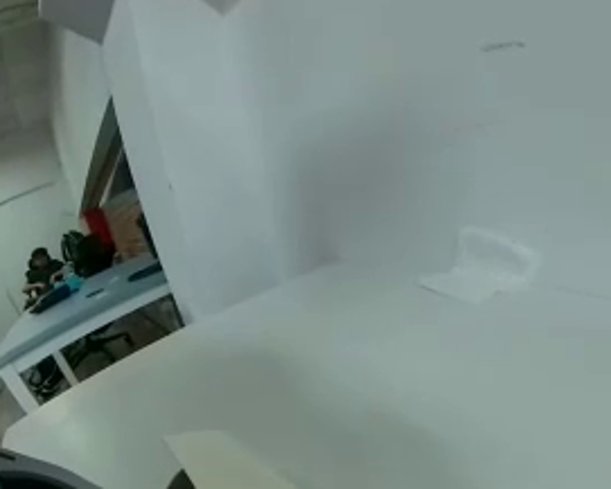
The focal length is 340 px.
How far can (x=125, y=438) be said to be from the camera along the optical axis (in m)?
0.286

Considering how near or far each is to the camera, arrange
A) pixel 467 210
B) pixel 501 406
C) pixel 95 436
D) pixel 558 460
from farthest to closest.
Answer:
pixel 467 210 → pixel 95 436 → pixel 501 406 → pixel 558 460

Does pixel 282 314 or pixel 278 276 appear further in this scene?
pixel 278 276

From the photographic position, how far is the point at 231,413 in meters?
0.279

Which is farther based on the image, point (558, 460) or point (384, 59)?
point (384, 59)

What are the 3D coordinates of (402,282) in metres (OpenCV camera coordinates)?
(0.134, 0.050, 0.469)

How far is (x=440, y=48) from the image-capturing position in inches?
15.48

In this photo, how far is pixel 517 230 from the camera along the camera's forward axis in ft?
1.192

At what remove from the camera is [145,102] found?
717mm

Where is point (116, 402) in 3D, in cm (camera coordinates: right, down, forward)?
(-22.5, 16.1, 35.6)

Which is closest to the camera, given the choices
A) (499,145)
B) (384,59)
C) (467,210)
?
(499,145)

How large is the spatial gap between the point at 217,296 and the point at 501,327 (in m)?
0.631

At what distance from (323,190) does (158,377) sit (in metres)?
0.418

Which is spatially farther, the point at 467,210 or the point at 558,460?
the point at 467,210

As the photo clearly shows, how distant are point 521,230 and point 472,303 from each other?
10.9 centimetres

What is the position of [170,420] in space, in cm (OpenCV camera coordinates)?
(-13.6, 15.4, 29.5)

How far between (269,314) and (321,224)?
25.7cm

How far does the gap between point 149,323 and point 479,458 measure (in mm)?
3511

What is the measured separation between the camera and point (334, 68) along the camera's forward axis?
548 millimetres

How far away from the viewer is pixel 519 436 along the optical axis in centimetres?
16.1

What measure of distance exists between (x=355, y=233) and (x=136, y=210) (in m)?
1.820

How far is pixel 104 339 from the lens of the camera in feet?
10.348

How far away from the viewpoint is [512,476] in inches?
5.31
